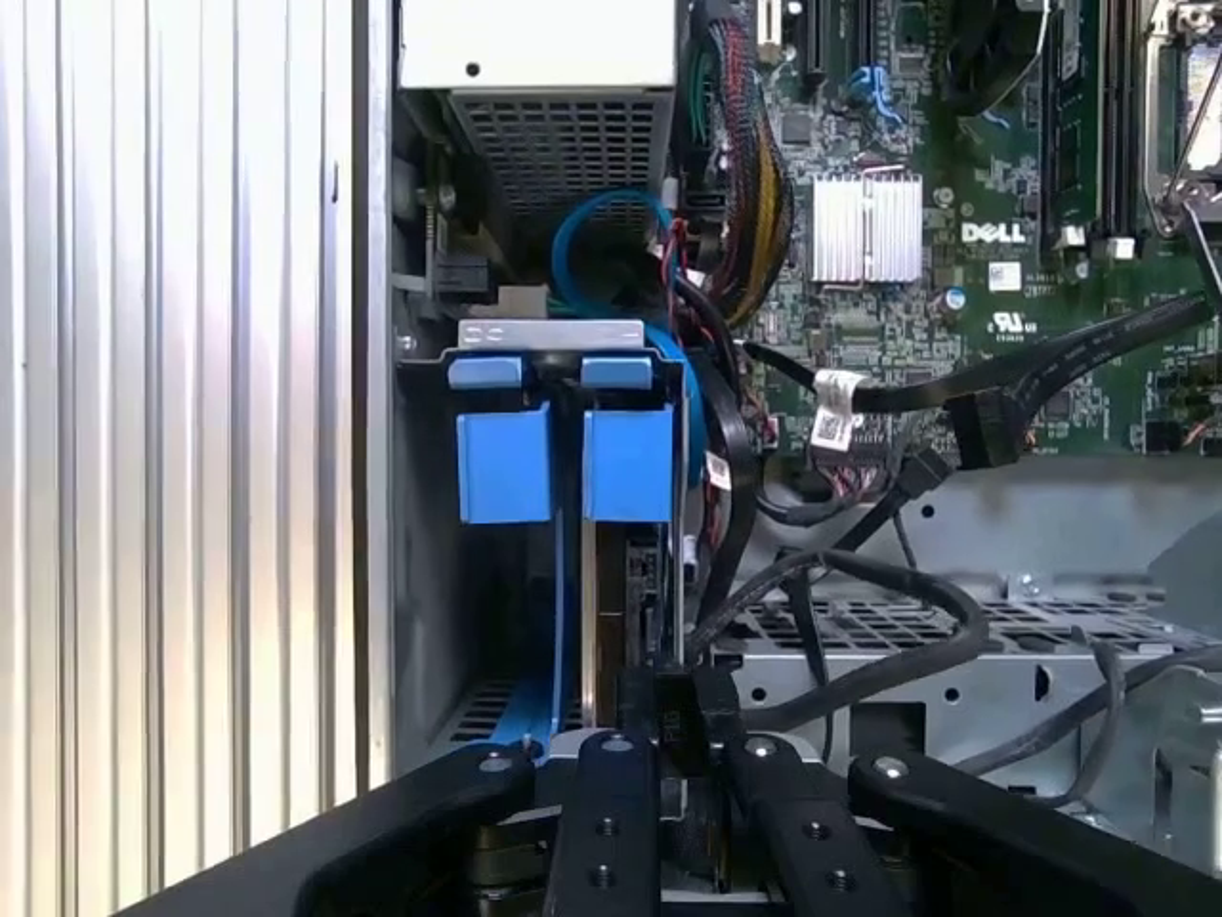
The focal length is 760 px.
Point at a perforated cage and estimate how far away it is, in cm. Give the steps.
Position in the image: (554, 148)
Edge pixels: (484, 161), (664, 159)
Span in the image = sqrt((664 - 484)**2 + (161 - 159)**2) = 180 px
Actual span ~ 5.0 cm
Distance = focal length * actual span / span in the image = 760 * 5.0 / 180 = 21.1 cm
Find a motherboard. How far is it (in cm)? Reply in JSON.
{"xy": [1028, 249], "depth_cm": 30.8}
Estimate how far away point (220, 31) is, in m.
0.334
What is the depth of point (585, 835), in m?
0.089
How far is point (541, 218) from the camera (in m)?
0.254
